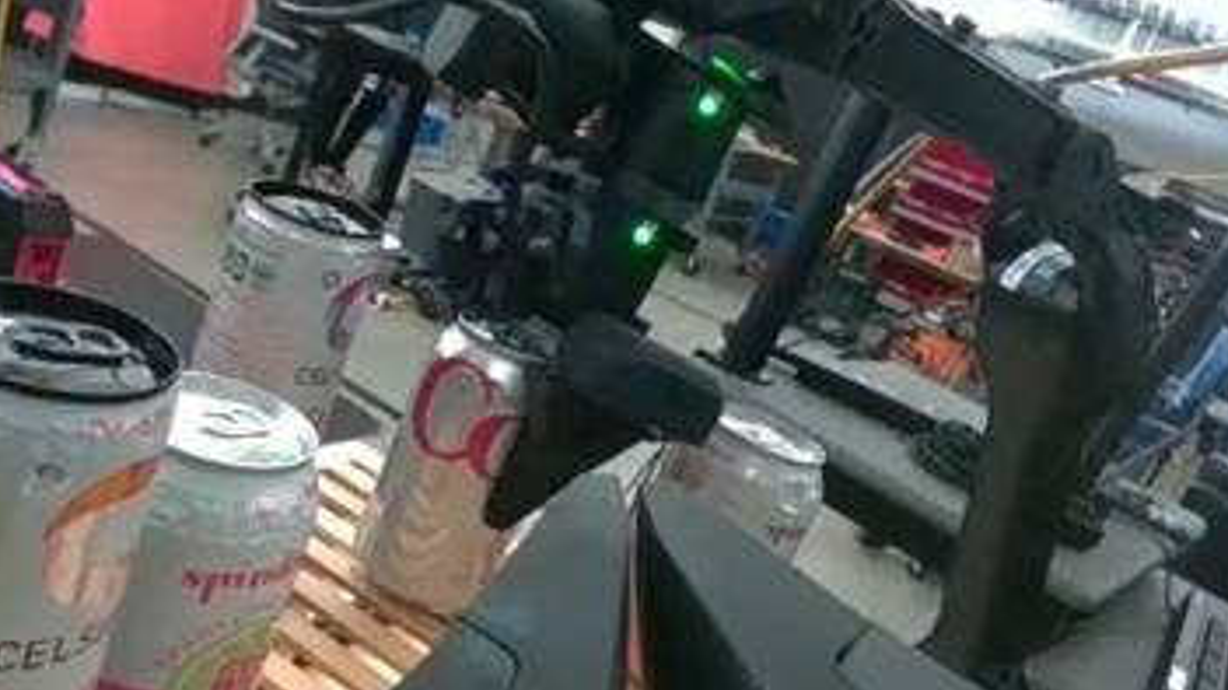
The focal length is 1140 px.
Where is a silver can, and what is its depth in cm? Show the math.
Location: (302, 260)
Endpoints: (222, 271), (359, 324)
Span in the image = sqrt((359 - 222)^2 + (324 - 271)^2) = 147 px
Real span: about 5.4 cm
Distance = focal length * real span / span in the image = 1140 * 5.4 / 147 = 41.9 cm
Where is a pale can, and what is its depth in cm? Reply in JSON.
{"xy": [746, 474], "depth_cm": 46.8}
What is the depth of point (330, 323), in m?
0.423
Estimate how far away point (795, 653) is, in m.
0.070
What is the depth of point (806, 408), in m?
1.200
